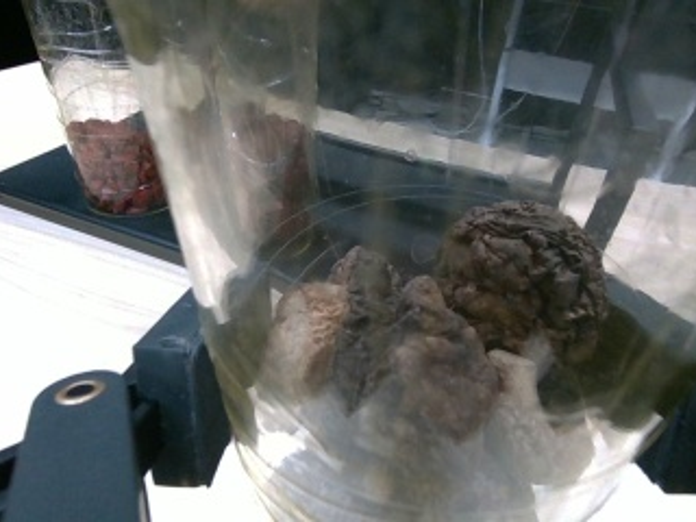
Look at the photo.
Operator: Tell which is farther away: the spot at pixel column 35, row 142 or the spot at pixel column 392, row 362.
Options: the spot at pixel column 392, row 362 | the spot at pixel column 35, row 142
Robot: the spot at pixel column 35, row 142
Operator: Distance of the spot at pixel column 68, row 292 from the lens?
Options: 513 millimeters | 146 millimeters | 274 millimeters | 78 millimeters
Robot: 274 millimeters
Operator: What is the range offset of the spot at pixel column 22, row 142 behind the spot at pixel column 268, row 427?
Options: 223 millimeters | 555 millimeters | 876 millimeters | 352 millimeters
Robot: 352 millimeters
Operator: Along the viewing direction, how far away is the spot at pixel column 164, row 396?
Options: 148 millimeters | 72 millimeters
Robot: 72 millimeters
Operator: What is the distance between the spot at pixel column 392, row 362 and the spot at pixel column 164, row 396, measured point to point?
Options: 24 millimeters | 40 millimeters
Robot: 40 millimeters
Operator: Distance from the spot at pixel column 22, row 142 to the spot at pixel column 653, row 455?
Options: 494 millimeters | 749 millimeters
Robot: 494 millimeters
